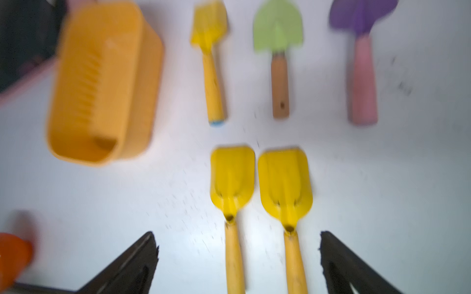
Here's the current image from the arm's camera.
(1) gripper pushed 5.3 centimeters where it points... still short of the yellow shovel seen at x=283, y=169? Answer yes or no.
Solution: Yes
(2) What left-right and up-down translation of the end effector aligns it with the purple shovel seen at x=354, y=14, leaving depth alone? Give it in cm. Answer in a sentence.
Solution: Shift 16.1 centimeters right and 13.7 centimeters up.
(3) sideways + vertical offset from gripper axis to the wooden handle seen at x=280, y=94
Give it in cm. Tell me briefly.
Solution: Just 6.2 centimeters right and 4.4 centimeters up.
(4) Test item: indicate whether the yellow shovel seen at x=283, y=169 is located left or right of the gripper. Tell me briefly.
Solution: Right!
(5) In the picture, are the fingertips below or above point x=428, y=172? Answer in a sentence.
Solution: In the picture, the fingertips are below point x=428, y=172.
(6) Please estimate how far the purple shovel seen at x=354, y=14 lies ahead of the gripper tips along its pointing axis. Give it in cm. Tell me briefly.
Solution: Estimated 21.7 centimeters.
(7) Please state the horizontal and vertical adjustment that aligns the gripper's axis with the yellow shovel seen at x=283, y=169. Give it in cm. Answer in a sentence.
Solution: The gripper should go 6.4 centimeters right and 4.0 centimeters down.
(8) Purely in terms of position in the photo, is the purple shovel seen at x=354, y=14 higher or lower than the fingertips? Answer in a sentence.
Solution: The purple shovel seen at x=354, y=14 is higher in the photo.
